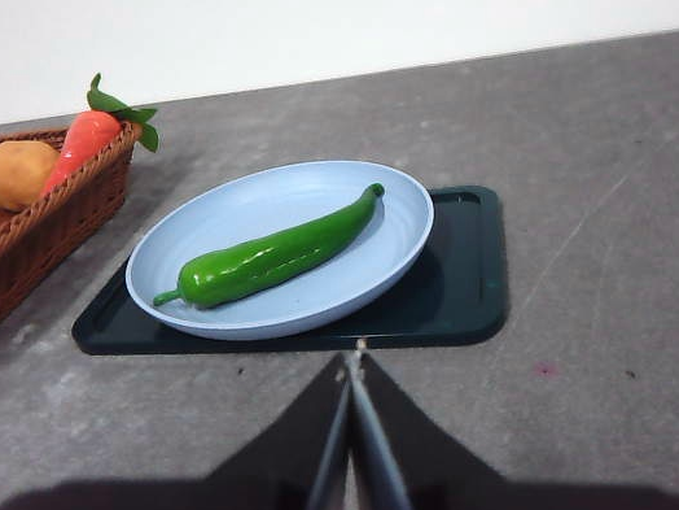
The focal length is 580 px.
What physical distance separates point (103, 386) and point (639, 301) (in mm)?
295

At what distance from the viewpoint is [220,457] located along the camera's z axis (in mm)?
274

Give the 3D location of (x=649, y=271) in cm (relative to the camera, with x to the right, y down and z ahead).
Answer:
(17.0, 0.9, 31.8)

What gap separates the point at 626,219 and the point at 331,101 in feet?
1.271

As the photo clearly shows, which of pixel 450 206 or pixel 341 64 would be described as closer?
pixel 450 206

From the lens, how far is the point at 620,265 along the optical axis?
1.078 ft

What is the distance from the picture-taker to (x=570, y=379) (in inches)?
10.58

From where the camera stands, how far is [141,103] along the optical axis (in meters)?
0.794

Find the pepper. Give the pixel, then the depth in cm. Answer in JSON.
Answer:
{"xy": [270, 258], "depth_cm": 35.5}

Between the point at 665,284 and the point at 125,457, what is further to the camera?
the point at 665,284

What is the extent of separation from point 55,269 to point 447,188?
0.307 metres

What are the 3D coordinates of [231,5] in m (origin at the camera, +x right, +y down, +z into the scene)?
(-0.129, -0.298, 0.705)

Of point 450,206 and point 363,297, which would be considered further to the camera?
point 450,206

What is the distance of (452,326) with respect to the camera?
0.304 metres

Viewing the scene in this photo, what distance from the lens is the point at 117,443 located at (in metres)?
0.295

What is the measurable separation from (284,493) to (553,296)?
28.4 cm

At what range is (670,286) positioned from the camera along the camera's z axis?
12.05 inches

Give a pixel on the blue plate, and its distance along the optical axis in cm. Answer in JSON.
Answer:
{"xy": [399, 205], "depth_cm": 39.9}

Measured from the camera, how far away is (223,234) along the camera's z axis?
43.0 cm
